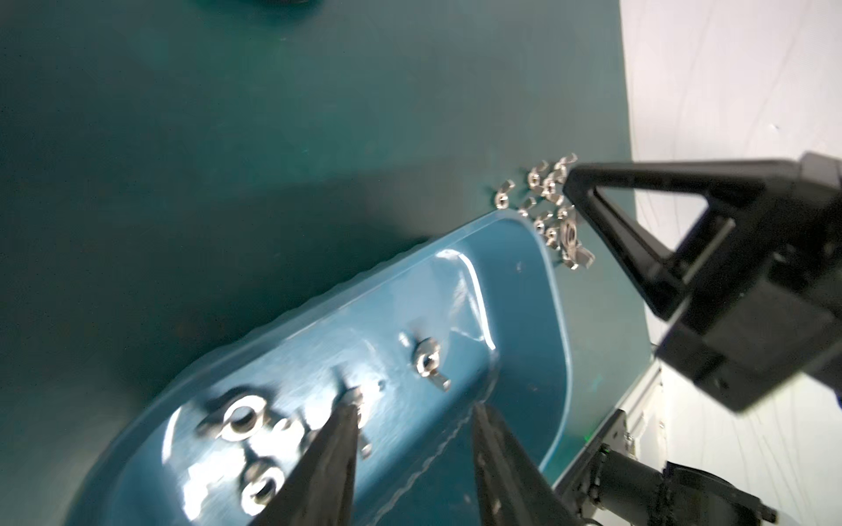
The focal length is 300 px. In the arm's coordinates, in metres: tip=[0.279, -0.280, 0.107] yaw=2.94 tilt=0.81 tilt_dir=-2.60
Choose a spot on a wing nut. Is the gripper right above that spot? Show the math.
Wing nut: at (428, 364)
Spot straight below the gripper: (317, 356)
Offset right in the picture ≈ 0.081 m
Offset up in the picture ≈ -0.018 m
Picture right, in the arm's axes = (cos(yaw), sin(yaw)) = (cos(2.94), sin(2.94)) = (-0.980, 0.200)
Picture up, in the arm's axes = (-sin(yaw), cos(yaw)) = (-0.200, -0.980)
Move = offset right · picture right + offset up · picture up = 0.081 · (-0.980, 0.200) + (-0.018) · (-0.200, -0.980) = (-0.076, 0.034) m
Target = tip + move = (0.279, -0.280) + (-0.076, 0.034) = (0.203, -0.246) m
Length of the move = √((-0.076)² + 0.034²) = 0.083 m
Lined up (within 0.02 m)? 0.083 ≥ 0.02, so no
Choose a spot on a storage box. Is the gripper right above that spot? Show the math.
Storage box: at (524, 291)
Spot straight below the gripper: (317, 356)
Offset right in the picture ≈ 0.144 m
Offset up in the picture ≈ 0.031 m
Picture right, in the arm's axes = (cos(yaw), sin(yaw)) = (cos(2.94), sin(2.94)) = (-0.980, 0.200)
Picture up, in the arm's axes = (-sin(yaw), cos(yaw)) = (-0.200, -0.980)
Move = offset right · picture right + offset up · picture up = 0.144 · (-0.980, 0.200) + 0.031 · (-0.200, -0.980) = (-0.147, -0.002) m
Target = tip + move = (0.279, -0.280) + (-0.147, -0.002) = (0.132, -0.282) m
Length of the move = √((-0.147)² + (-0.002)²) = 0.147 m
Lined up (within 0.02 m)? 0.147 ≥ 0.02, so no
